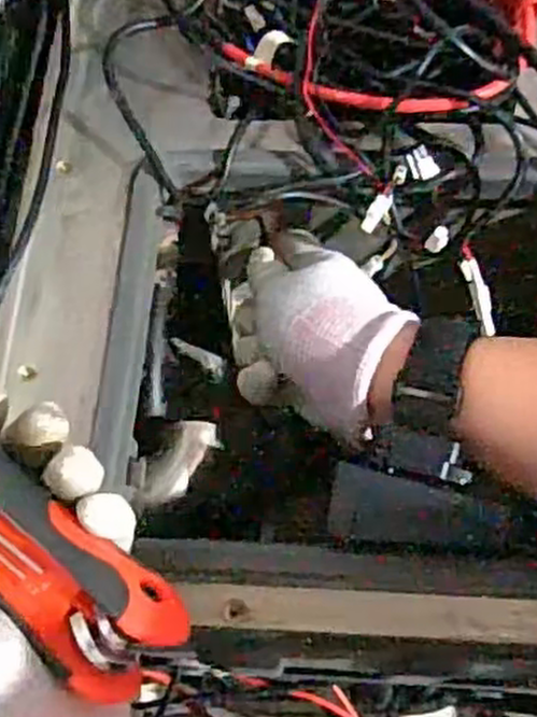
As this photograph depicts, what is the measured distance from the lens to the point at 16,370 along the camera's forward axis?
38.0 centimetres

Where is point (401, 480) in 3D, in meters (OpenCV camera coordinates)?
(0.054, 0.049, 0.336)

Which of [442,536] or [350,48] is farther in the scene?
[350,48]

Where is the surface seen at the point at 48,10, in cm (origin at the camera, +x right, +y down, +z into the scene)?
(-11.5, -18.3, 44.0)

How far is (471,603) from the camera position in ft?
1.09

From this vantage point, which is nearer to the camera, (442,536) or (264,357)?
(442,536)

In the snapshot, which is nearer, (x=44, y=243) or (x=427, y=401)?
(x=427, y=401)

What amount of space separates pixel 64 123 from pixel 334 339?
0.19m

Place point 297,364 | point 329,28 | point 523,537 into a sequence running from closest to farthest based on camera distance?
point 523,537 → point 297,364 → point 329,28

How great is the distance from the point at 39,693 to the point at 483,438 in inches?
7.24

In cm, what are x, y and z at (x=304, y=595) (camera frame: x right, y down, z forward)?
(1.5, 9.7, 33.9)

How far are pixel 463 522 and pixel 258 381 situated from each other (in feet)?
0.41

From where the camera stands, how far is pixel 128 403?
1.214 feet

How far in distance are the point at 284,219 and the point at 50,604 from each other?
0.858 ft

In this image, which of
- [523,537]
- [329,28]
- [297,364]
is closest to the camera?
[523,537]

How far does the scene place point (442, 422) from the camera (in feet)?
1.08

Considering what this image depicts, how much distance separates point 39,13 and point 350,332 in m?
0.25

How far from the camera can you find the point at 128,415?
370 millimetres

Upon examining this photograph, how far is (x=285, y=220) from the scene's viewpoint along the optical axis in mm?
470

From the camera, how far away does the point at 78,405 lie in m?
0.38

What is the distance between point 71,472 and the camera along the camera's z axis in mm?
265

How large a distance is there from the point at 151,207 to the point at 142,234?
1.5 cm

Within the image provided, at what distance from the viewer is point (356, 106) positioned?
38.7 centimetres
